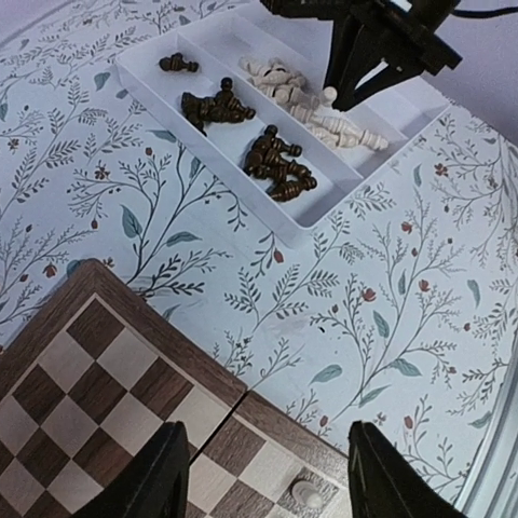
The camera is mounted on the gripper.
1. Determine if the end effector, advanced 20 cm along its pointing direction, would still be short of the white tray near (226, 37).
yes
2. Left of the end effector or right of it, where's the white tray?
From what I can see, left.
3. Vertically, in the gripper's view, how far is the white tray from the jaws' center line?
Around 16 cm up, I think.
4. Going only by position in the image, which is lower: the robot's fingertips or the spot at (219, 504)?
The spot at (219, 504) is lower in the image.
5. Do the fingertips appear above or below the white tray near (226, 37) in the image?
In the image, the fingertips are below the white tray near (226, 37).
